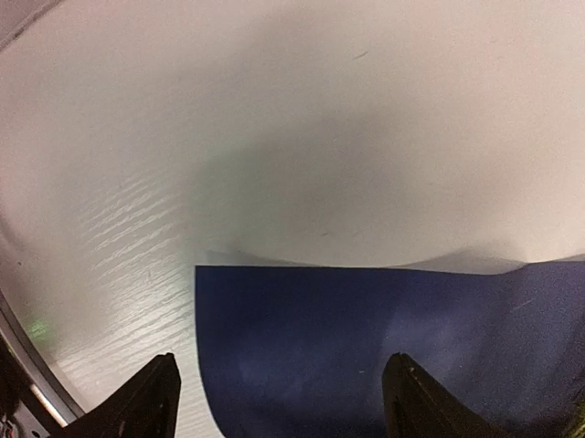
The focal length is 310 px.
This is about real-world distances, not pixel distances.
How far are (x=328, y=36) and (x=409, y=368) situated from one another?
14.7cm

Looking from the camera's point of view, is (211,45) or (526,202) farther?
(526,202)

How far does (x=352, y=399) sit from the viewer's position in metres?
0.156

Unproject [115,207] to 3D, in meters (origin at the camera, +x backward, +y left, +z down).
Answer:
(-0.136, 0.082, -0.003)

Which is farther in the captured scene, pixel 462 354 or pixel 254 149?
pixel 462 354

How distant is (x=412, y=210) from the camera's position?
15.0cm

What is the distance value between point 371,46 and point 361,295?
0.127 metres

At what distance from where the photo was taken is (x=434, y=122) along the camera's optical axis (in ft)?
0.481

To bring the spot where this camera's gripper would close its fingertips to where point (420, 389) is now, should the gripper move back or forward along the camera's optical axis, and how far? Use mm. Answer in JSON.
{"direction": "back", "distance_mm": 26}

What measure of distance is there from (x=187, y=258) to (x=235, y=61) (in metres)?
0.097

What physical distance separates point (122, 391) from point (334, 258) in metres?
0.109

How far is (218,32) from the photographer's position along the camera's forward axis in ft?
0.435

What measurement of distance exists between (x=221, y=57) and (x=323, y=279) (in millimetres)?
118

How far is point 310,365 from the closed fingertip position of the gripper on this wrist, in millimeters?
64

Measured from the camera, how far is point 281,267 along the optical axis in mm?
146

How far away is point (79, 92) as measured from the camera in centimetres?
12.8

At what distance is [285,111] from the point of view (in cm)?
13.9

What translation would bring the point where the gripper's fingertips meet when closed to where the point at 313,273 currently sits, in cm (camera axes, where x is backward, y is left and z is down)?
(-5.4, -1.4, -2.3)

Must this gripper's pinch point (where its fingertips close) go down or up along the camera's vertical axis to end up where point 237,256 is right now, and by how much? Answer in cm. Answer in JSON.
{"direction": "up", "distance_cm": 3.1}

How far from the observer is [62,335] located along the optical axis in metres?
0.139

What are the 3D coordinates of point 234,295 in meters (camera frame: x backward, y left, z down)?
(-0.145, 0.024, 0.039)

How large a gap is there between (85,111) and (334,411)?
214 mm

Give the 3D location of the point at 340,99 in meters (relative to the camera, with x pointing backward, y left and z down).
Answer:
(-0.141, -0.027, -0.055)

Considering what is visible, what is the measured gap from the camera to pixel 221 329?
146 millimetres

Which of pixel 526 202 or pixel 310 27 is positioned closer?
pixel 310 27
